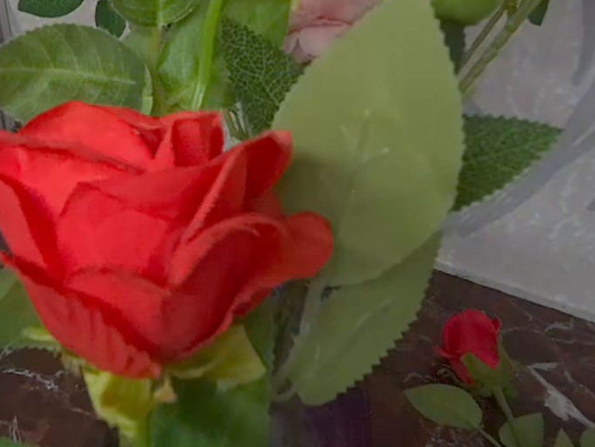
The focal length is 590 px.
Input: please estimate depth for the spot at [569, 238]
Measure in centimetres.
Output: ~63 cm.
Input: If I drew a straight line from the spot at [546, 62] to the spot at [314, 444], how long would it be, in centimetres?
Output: ~52 cm.
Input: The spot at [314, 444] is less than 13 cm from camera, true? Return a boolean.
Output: True
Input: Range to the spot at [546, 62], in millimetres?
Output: ~543 mm.
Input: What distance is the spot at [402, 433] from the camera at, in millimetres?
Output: ~526 mm.
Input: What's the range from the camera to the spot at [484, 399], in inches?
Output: ~22 in.
